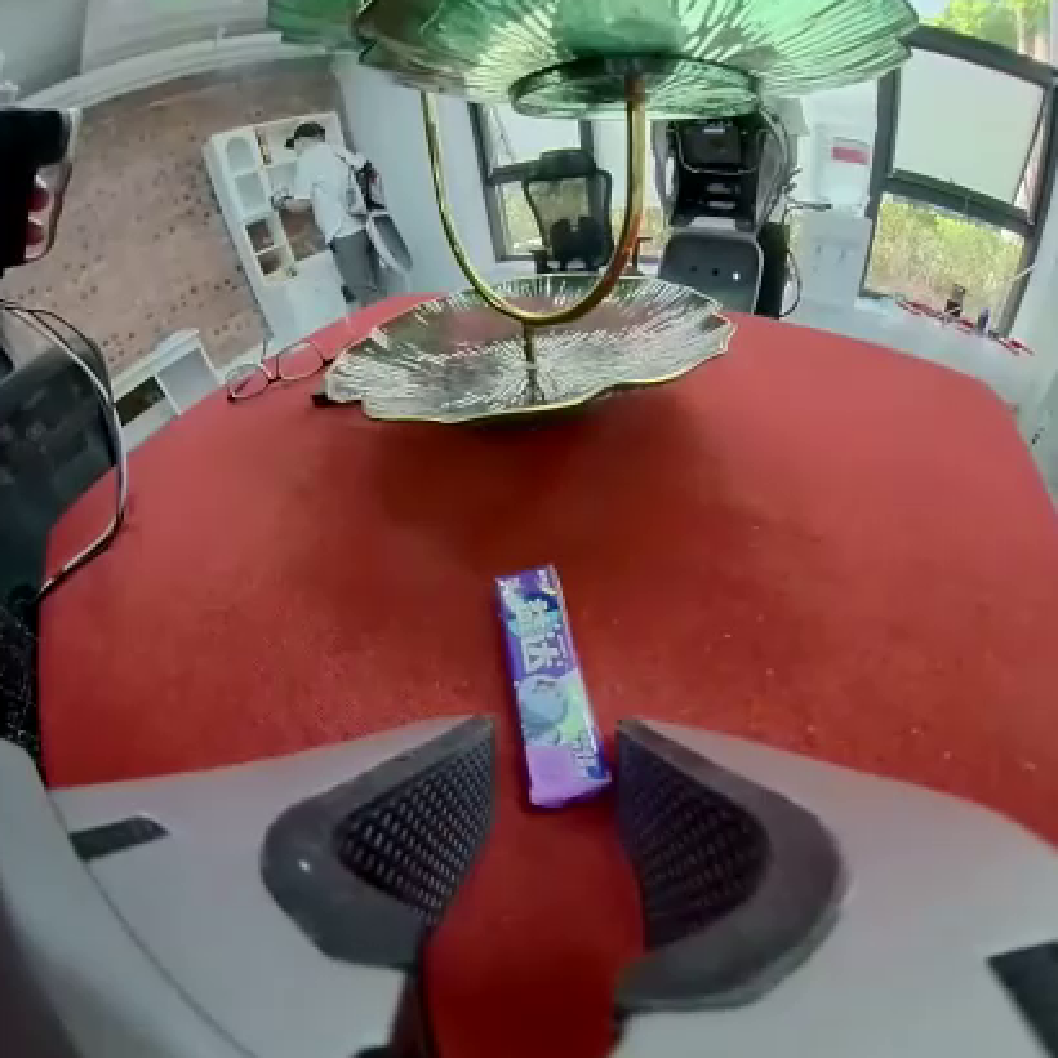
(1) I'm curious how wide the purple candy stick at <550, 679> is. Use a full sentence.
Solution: Measured across, the purple candy stick at <550, 679> comes to 2.1 cm.
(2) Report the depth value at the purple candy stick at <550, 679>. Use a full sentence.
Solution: The range from the camera to the purple candy stick at <550, 679> is 10.9 cm.
